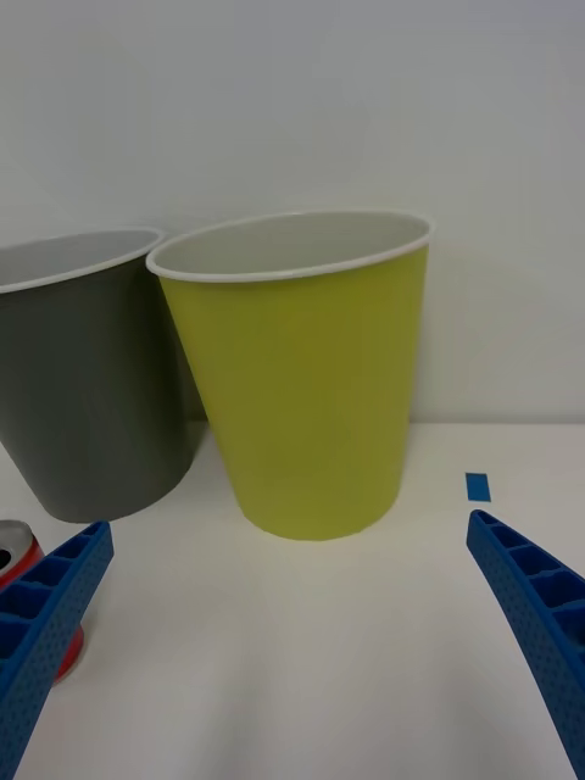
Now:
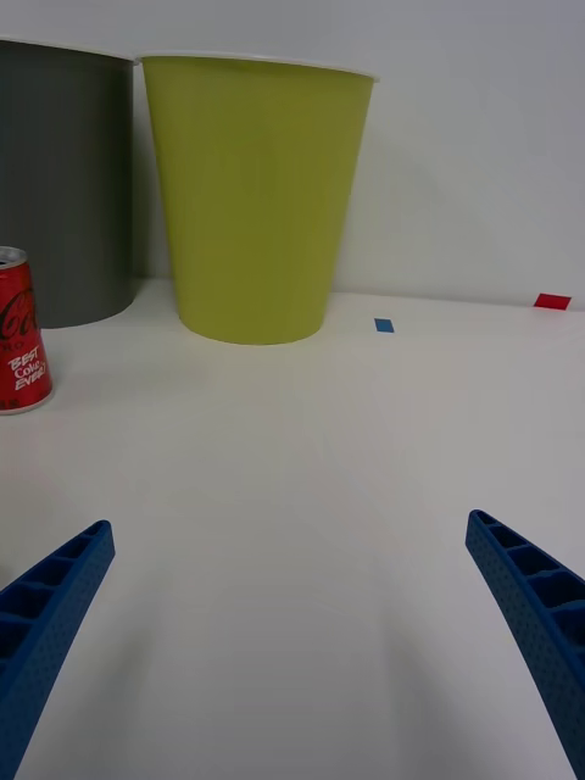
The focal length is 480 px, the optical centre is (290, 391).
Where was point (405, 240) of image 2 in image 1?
[501, 360]
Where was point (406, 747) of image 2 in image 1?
out of view
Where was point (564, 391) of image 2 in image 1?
out of view
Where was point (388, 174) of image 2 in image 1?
[470, 292]
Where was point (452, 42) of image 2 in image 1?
[540, 133]
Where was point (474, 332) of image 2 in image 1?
out of view
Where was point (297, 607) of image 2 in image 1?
out of view
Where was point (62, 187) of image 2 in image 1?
[90, 399]
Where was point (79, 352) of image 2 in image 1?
[123, 566]
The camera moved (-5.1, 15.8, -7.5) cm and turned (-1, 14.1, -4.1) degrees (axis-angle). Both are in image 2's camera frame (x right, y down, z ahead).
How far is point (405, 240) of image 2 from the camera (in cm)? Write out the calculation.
In image 1: (501, 360)
Lens distortion: small
Corrected for the turn = (501, 360) rotated by (1, -14.1, 4.1) degrees = (373, 364)
Shift in y = 364 - 240 = 124 px
Pixels from centre = 364 - 391 = -27 px
Depth = (focal length · move down - pixels from centre · move ahead) / shift = (480 · 15.8 - (-27) · (-7.5)) / 124 = (7584 - 202.5) / 124 = 7381.5 / 124 = 59.5 cm
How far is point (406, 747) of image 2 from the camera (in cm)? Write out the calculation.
In image 1: out of view, so can't triangulate
Depth by eye ≈ 17.5 cm
